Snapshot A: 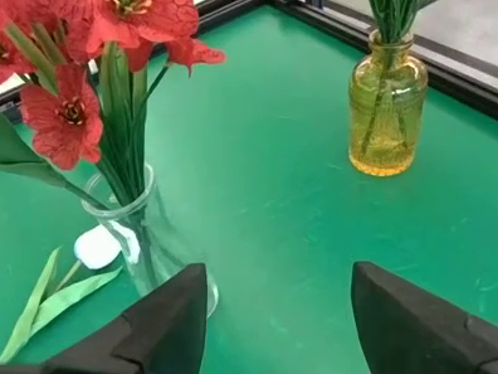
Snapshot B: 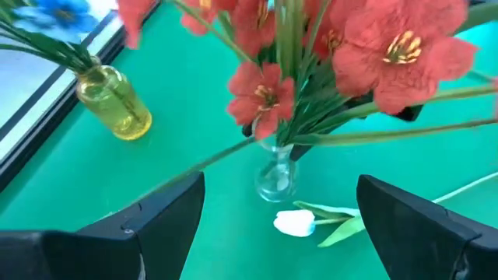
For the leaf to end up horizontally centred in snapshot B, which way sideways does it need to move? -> left
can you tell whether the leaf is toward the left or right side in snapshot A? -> left
